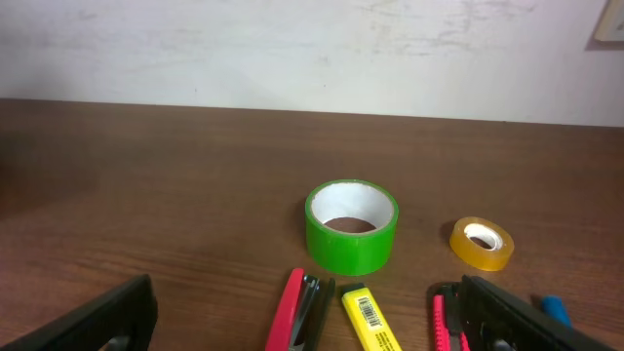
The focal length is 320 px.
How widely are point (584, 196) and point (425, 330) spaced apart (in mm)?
303

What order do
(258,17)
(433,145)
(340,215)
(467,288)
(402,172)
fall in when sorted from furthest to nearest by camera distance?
(258,17) > (433,145) > (402,172) > (340,215) > (467,288)

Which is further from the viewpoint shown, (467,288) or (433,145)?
(433,145)

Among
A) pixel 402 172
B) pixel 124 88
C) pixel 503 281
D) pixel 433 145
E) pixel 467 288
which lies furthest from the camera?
pixel 124 88

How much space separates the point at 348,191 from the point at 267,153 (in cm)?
19.2

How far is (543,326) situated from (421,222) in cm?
30.4

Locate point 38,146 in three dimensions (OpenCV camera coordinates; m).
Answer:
(-0.450, -0.046, 0.521)

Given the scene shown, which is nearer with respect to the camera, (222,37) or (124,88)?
(222,37)

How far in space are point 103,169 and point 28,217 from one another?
0.363 feet

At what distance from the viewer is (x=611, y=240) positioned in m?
0.33

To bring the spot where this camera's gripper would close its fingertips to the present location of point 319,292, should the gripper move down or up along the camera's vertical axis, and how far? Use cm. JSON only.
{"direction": "down", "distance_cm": 6.6}

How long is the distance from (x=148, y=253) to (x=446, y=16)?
0.54 meters

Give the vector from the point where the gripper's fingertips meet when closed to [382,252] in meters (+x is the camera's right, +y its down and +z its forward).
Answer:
(0.067, 0.036, 0.194)

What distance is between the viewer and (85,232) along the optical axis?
0.35 metres

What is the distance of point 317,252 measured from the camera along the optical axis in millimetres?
302

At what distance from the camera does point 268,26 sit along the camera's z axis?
0.56m

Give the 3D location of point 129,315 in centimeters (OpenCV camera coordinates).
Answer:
(-4.6, 3.6, 8.1)

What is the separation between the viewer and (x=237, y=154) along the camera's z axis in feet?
1.61

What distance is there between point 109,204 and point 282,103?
0.36m

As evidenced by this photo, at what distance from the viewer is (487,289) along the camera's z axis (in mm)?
82

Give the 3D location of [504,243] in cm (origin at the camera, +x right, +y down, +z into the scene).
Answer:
(18.8, 6.6, 30.1)

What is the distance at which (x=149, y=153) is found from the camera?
0.50m

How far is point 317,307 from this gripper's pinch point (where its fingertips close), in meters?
0.18

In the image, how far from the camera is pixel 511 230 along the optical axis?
13.48 inches

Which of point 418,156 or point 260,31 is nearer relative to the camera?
point 418,156

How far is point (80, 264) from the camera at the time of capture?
31.2 centimetres

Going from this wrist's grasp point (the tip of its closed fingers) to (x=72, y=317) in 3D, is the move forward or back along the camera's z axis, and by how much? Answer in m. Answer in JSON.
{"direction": "back", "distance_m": 0.028}
